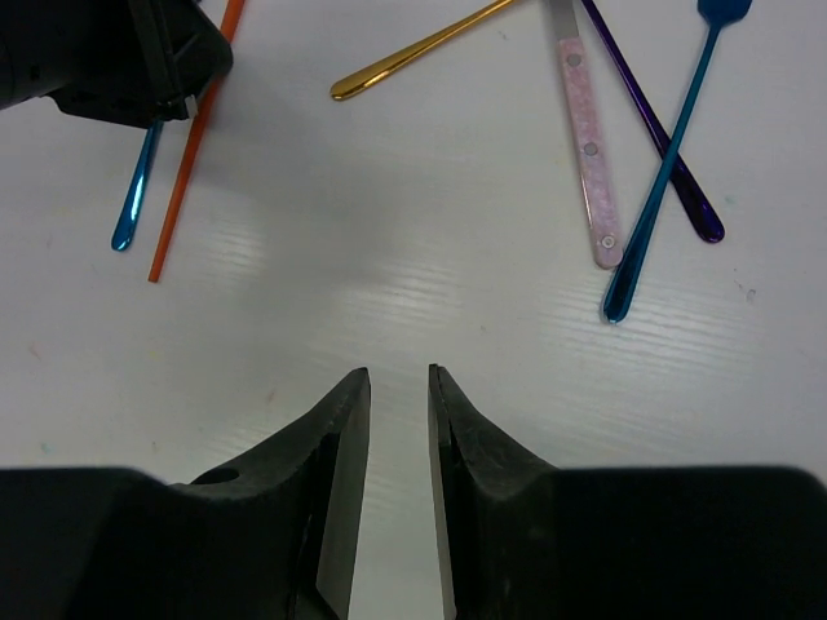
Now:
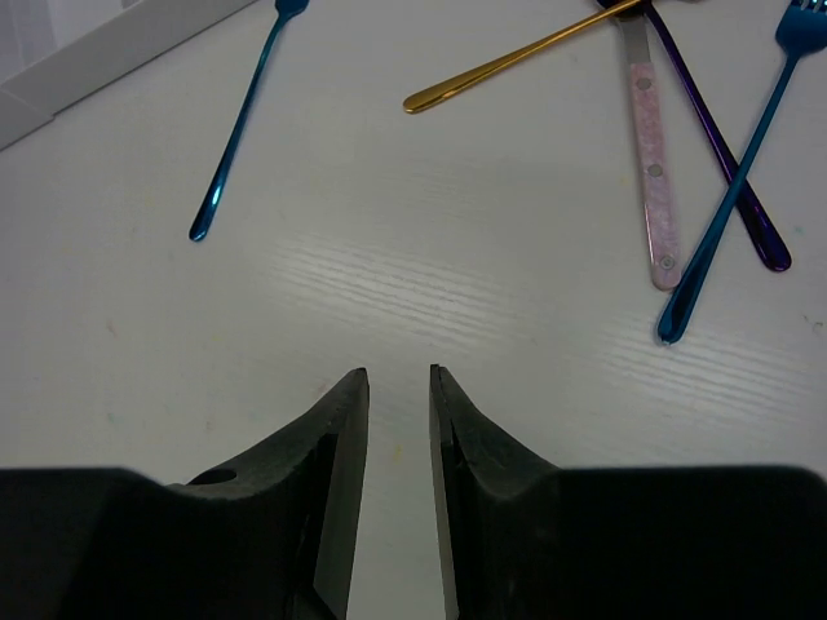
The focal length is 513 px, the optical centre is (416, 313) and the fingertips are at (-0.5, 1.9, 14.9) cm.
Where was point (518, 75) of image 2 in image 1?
[449, 55]
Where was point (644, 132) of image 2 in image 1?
[577, 110]
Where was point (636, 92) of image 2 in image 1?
[567, 69]
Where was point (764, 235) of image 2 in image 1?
[698, 208]
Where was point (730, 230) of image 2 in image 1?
[666, 204]
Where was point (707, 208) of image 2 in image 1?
[643, 185]
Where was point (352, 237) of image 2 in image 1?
[288, 236]
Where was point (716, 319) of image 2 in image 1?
[658, 294]
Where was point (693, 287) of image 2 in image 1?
[634, 265]
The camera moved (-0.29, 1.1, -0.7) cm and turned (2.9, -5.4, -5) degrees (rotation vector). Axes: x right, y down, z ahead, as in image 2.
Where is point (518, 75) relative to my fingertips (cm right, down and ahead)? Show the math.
Match in image 1: (449, 55)
Lens distortion: small
Corrected for the turn = (449, 55) rotated by (-2.9, 5.4, 5) degrees = (518, 90)
Disparity in y = 90 - 75 = 15 px
Pixels from centre = 90 - 313 = -223 px
Depth = (focal length * move down - pixels from centre * move ahead) / disparity = (513 * 1.1 - (-223) * (-0.7)) / 15 = (564.3 - 156.1) / 15 = 408.2 / 15 = 27.2 cm
Right of the camera ≈ 5.5 cm
Down from the camera ≈ -12.8 cm
From the fingertips = (right, down, depth) - fingertips = (5.5, -12.8, 27.2) - (-0.5, 1.9, 14.9) = (6.0, -14.7, 12.3) cm
Between the fingers? no
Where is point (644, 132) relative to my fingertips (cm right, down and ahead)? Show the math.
Match in image 1: (577, 110)
Lens distortion: small
Corrected for the turn = (577, 110) rotated by (-2.9, 5.4, 5) degrees = (645, 150)
Disparity in y = 150 - 132 = 18 px
Pixels from centre = 150 - 313 = -163 px
Depth = (focal length * move down - pixels from centre * move ahead) / disparity = (513 * 1.1 - (-163) * (-0.7)) / 18 = (564.3 - 114.1) / 18 = 450.2 / 18 = 25.0 cm
Right of the camera ≈ 11.3 cm
Down from the camera ≈ -9.0 cm
From the fingertips = (right, down, depth) - fingertips = (11.3, -9.0, 25.0) - (-0.5, 1.9, 14.9) = (11.8, -10.9, 10.1) cm
Between the fingers? no
